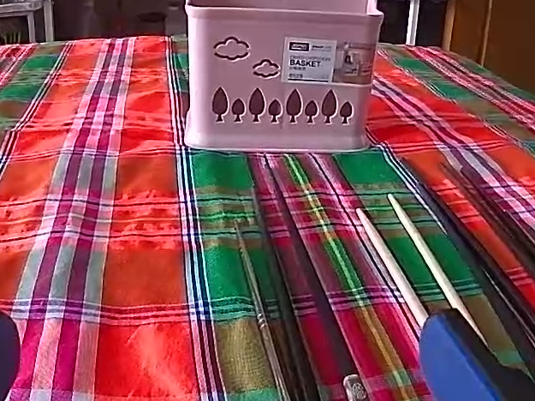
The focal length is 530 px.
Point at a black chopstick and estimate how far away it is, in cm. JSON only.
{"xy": [358, 399], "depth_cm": 18.9}
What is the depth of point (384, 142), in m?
0.422
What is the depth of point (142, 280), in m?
0.263
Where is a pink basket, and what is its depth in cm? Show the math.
Pixel: (282, 36)
Edges: (188, 53), (373, 57)
Size in the image = sqrt((373 - 188)**2 + (57 - 53)**2) = 185 px
Real size ~ 13.9 cm
Depth = focal length * real size / size in the image = 530 * 13.9 / 185 = 39.8 cm
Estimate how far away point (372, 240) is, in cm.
29.7
